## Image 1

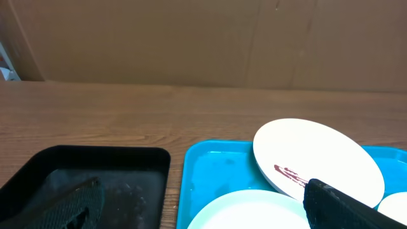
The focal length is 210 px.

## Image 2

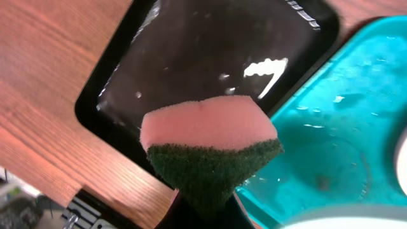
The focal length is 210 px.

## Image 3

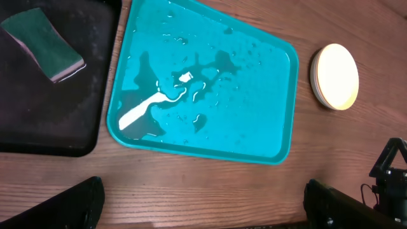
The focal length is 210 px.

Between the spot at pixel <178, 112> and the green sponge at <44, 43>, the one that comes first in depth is the green sponge at <44, 43>.
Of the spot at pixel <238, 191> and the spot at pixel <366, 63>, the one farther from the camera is the spot at pixel <366, 63>.
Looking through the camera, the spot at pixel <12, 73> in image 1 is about 61.5 centimetres away.
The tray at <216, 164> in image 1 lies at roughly 33.6 centimetres from the camera.
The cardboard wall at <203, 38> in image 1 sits 54.6 centimetres from the camera.
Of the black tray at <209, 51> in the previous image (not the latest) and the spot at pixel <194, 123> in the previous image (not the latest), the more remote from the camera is the black tray at <209, 51> in the previous image (not the latest).
